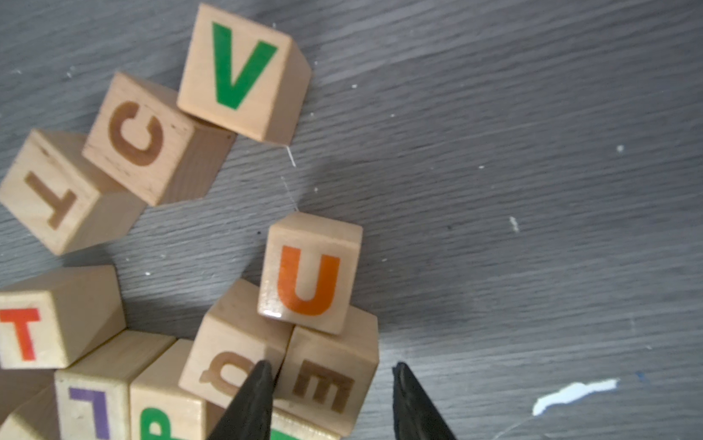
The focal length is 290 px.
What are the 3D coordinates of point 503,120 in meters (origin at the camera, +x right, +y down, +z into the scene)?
(0.054, -0.033, 0.103)

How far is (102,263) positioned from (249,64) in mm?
116

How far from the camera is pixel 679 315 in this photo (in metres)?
0.11

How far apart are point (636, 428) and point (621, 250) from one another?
2.73 inches

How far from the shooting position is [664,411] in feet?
0.38

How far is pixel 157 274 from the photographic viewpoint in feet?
0.42

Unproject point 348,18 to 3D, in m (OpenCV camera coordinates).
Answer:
(-0.001, -0.068, 0.101)

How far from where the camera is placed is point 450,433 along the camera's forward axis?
0.218 feet

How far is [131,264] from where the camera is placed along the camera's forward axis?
128 mm

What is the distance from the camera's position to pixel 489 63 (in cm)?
10.0

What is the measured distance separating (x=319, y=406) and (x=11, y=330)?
11.9 cm

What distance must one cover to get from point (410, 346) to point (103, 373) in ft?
0.39

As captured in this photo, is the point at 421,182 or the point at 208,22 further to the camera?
the point at 421,182

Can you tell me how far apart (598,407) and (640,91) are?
0.11 m

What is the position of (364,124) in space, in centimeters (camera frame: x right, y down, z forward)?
(0.5, -3.4, 10.7)

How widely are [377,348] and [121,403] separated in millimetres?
97

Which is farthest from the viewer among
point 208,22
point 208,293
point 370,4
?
point 208,293

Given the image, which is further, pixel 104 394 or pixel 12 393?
pixel 12 393

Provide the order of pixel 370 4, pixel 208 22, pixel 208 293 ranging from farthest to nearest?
pixel 208 293
pixel 370 4
pixel 208 22

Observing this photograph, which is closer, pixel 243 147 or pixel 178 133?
pixel 178 133

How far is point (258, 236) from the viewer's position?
0.391 feet

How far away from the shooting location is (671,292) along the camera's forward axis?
108 millimetres

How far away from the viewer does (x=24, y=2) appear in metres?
0.11
